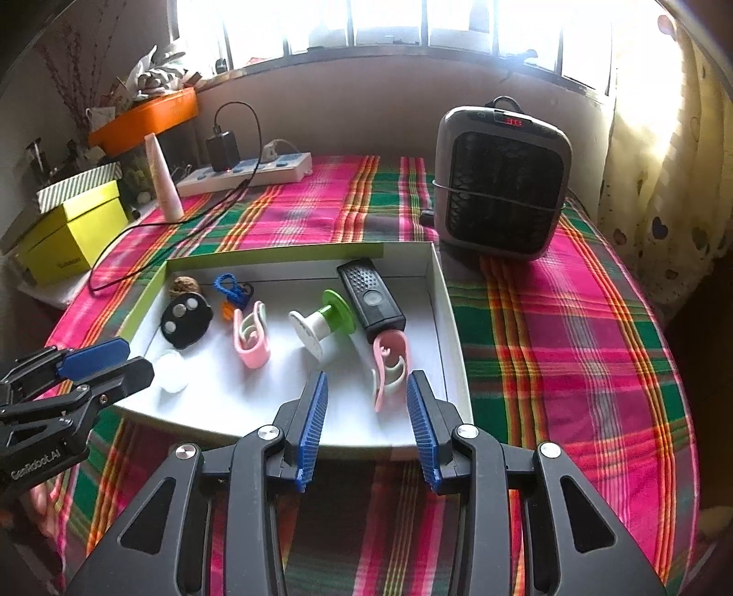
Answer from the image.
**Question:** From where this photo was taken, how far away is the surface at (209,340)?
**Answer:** I'd say 0.195 m.

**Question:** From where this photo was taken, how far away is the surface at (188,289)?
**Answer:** I'd say 0.204 m.

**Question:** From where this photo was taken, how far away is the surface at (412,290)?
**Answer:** I'd say 0.216 m.

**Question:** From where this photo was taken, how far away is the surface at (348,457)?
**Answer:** I'd say 0.120 m.

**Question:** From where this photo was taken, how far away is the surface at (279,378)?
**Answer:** I'd say 0.173 m.

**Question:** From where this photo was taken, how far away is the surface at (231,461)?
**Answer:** I'd say 0.066 m.

